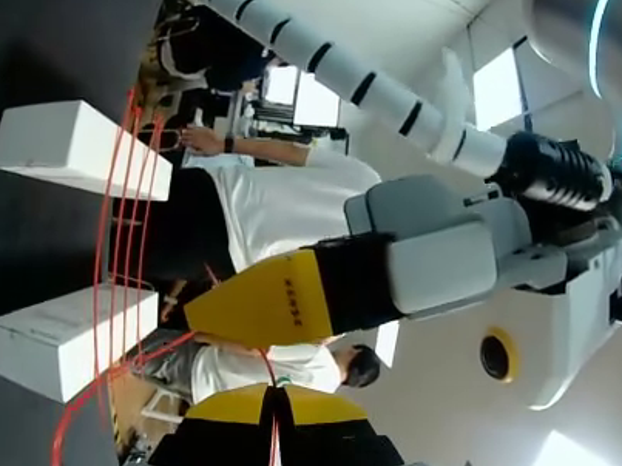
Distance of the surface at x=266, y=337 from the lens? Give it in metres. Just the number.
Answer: 0.092
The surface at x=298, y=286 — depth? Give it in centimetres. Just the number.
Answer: 9.1
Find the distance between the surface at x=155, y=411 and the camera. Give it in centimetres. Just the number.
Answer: 266.7
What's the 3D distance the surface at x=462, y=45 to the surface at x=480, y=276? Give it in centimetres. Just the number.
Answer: 351.5
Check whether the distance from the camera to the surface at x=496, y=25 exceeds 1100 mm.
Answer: yes
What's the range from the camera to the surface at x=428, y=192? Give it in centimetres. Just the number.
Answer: 9.9
